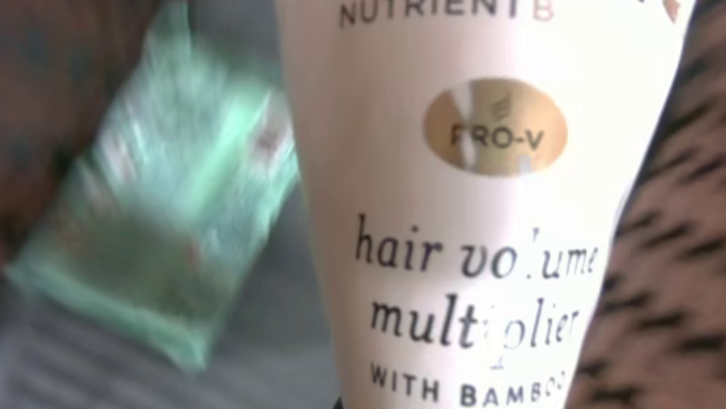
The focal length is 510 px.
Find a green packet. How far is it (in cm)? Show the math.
Position in the image: (140, 253)
Opposite edges: (103, 322), (256, 65)
Size in pixels = √((256 - 103)² + (322 - 65)²) = 299 px
Actual size ≈ 12.7 cm
Distance from the camera = focal length · actual size / size in pixels = 510 · 12.7 / 299 = 21.7 cm
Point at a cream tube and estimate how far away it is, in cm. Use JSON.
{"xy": [481, 41], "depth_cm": 4.8}
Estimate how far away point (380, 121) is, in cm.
5.1
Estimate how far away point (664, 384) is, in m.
0.190
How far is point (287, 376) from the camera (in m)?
0.252
